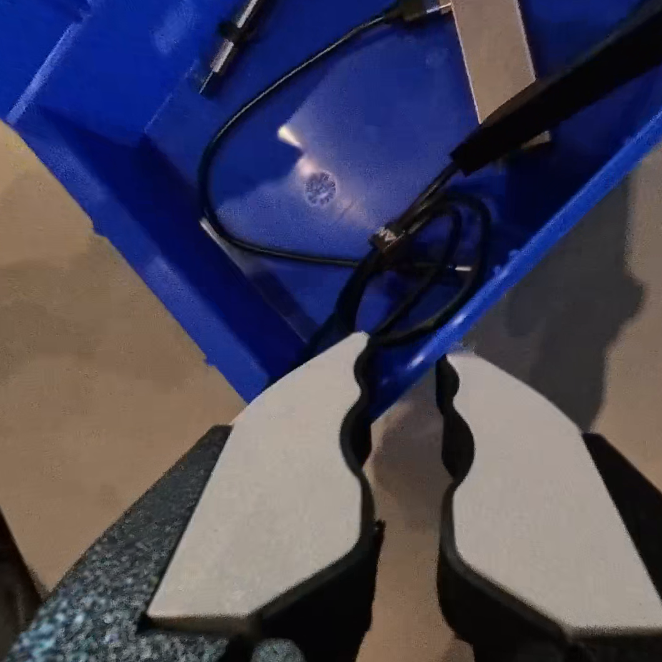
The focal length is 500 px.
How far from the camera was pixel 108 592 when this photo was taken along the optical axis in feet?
0.222

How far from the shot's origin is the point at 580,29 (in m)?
0.197

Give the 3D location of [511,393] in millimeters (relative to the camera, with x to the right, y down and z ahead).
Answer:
(39, 14, 100)

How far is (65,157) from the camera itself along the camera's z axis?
0.235 m

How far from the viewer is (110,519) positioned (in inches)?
11.19

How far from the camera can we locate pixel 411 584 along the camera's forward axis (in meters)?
0.217

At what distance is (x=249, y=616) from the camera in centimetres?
6.2

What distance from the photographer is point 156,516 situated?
7.9 centimetres

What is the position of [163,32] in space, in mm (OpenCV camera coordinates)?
(-69, -128, 252)

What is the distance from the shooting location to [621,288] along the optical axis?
19.2 centimetres

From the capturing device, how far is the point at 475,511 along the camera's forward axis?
7.3 cm
